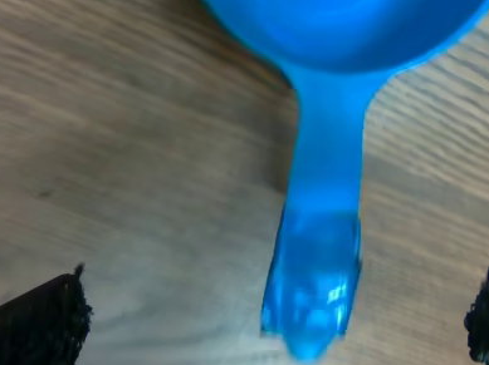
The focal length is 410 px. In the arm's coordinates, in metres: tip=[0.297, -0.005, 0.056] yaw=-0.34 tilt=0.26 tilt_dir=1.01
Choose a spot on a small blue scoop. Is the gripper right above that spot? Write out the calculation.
Small blue scoop: at (332, 78)
Where the gripper would land: (280, 261)
Offset right in the image ≈ 0.013 m
Offset up in the image ≈ 0.051 m
Image right, in the arm's axes = (cos(yaw), sin(yaw)) = (cos(-0.34), sin(-0.34)) = (0.943, -0.333)
Image up, in the arm's axes = (-sin(yaw), cos(yaw)) = (0.333, 0.943)
Move = offset right * image right + offset up * image up = 0.013 * (0.943, -0.333) + 0.051 * (0.333, 0.943) = (0.029, 0.044) m
Goal = tip + move = (0.297, -0.005) + (0.029, 0.044) = (0.326, 0.039) m
Distance to move = sqrt(0.029^2 + 0.044^2) = 0.053 m
Lined up (within 0.02 m)? 0.053 >= 0.02, so no
